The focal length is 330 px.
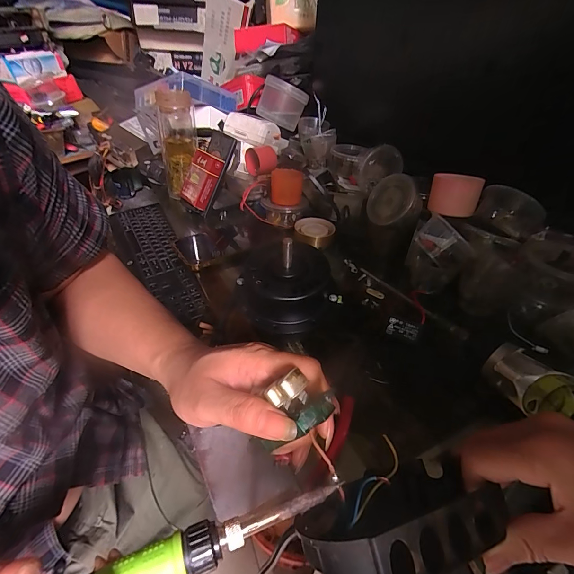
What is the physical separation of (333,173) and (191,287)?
0.326m

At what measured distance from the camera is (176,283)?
60.1 centimetres

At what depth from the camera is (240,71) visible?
668 millimetres

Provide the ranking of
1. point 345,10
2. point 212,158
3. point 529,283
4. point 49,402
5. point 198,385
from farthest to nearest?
point 345,10 > point 212,158 > point 529,283 > point 49,402 > point 198,385

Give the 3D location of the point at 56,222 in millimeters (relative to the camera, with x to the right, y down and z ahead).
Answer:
(-197, -56, 283)

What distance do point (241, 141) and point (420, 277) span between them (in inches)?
15.31

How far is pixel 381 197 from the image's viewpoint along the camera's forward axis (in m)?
0.494

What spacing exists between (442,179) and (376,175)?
121 mm

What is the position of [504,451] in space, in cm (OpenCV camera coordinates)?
(12.1, 9.1, 18.3)

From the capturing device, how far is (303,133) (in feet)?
2.157

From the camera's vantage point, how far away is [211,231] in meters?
0.610

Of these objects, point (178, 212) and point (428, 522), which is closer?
point (428, 522)

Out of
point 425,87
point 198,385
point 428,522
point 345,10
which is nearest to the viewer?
point 428,522

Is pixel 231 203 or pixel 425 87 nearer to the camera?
pixel 231 203

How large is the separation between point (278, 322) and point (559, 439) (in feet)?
0.727

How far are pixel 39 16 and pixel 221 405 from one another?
108.6 cm

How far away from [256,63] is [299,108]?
15.7 centimetres

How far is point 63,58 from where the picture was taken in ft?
2.855

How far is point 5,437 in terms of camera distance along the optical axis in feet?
0.840

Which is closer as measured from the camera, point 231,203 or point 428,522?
point 428,522

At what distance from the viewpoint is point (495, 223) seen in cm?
43.7

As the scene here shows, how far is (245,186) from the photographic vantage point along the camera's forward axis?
59.7cm

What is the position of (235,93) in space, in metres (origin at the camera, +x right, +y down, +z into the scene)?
(-0.106, -0.396, 0.676)
